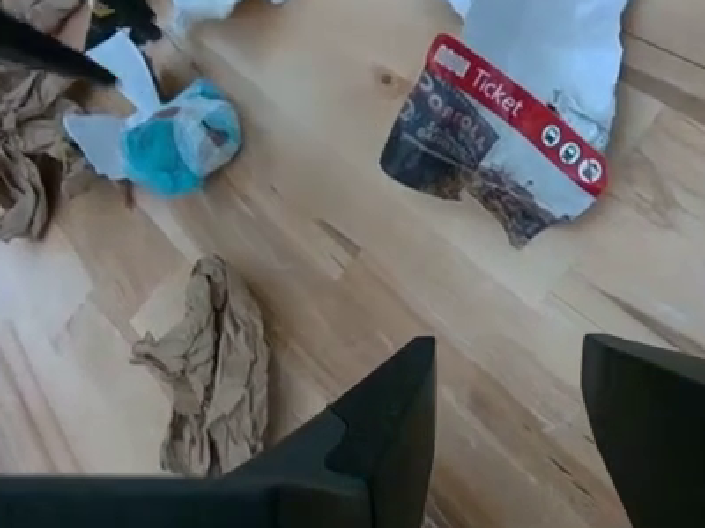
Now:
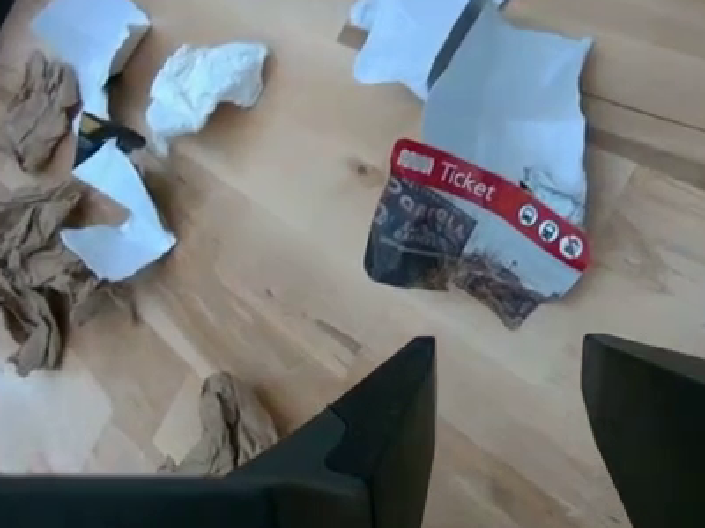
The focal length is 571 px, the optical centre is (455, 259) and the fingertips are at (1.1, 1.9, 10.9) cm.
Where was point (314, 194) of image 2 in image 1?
[334, 98]
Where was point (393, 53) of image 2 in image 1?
out of view
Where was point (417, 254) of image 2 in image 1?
[436, 157]
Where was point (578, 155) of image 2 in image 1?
[611, 84]
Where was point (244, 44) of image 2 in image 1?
out of view
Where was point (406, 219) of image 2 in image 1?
[431, 119]
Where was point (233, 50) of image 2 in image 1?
out of view
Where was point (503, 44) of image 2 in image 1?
out of view
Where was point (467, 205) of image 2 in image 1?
[493, 117]
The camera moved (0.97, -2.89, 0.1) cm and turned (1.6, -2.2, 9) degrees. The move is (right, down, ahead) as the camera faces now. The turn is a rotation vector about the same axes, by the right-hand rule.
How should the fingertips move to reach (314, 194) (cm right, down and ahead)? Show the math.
Match in image 1: (334, 98)
Lens distortion: small
Without the rotation = (334, 98) rotated by (-1.6, 2.2, -9) degrees = (335, 135)
Shift in y = 135 − 194 = -59 px
Pixels from centre = 135 − 259 = -124 px
Depth = (focal length × move down − pixels from centre × move ahead) ÷ shift = (571 × (-2.89) − (-124) × 0.1) ÷ (-59) = (-1650.19 − (-12.4)) ÷ (-59) = -1637.79 ÷ (-59) = 27.8 cm
Right of the camera = (x − centre x) × depth ÷ focal length = (314 − 455) × 27.8 ÷ 571 = -6.9 cm
Down from the camera = (y − centre y) × depth ÷ focal length = (194 − 259) × 27.8 ÷ 571 = -3.2 cm
From the fingertips = (right, down, depth) − fingertips = (-6.9, -3.2, 27.8) − (1.1, 1.9, 10.9) = (-8.0, -5.1, 16.9) cm
Between the fingers? no
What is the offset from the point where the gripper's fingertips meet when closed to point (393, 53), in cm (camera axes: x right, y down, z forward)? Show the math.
Match in image 1: out of view, so can't triangulate
Estimated depth ≈ 24.4 cm
Right of the camera = (x − centre x) × depth ÷ focal length = (393 − 455) × 24.4 ÷ 571 = -2.6 cm
Down from the camera = (y − centre y) × depth ÷ focal length = (53 − 259) × 24.4 ÷ 571 = -8.8 cm
From the fingertips = (right, down, depth) − fingertips = (-2.6, -8.8, 24.4) − (1.1, 1.9, 10.9) = (-3.7, -10.7, 13.5) cm
Between the fingers? no
